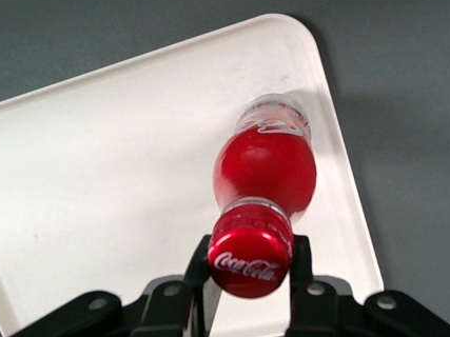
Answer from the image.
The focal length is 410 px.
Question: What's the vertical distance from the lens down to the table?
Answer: 31.9 centimeters.

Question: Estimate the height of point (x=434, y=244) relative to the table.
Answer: 0.0 centimeters.

